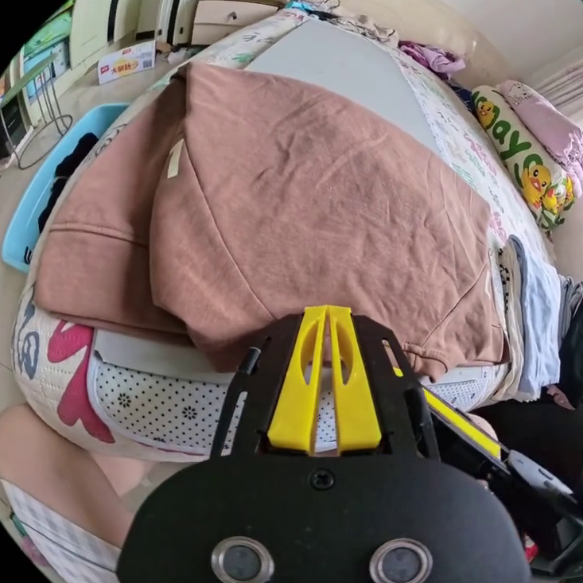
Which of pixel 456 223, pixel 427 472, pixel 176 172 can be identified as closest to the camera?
pixel 427 472

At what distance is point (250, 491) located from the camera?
42mm

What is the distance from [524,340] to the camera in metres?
0.306

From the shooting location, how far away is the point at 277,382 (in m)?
0.079

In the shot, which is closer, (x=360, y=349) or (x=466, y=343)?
(x=360, y=349)

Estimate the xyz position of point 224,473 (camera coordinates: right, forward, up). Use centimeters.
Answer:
(-2.0, 4.6, -4.7)

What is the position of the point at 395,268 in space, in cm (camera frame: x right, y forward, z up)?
(10.9, 21.7, 2.6)

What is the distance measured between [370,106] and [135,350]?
0.548m

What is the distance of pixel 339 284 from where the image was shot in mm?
196

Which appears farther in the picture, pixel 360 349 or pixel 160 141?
pixel 160 141

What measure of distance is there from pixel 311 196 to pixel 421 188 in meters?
0.157

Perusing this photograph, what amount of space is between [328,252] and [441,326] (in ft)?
0.517

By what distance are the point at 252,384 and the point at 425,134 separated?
2.075ft

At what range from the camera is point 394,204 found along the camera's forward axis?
228 mm

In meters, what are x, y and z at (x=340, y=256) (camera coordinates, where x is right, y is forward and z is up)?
(0.044, 0.202, 0.033)

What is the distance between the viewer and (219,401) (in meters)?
0.162

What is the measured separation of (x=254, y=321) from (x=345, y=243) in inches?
4.43

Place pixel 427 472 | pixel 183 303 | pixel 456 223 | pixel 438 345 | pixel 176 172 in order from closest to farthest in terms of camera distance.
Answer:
pixel 427 472
pixel 183 303
pixel 176 172
pixel 438 345
pixel 456 223

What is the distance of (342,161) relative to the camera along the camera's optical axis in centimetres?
22.3

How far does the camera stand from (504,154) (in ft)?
2.455

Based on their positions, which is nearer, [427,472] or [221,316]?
[427,472]

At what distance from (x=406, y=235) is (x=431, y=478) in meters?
0.242

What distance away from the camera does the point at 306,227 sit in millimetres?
199
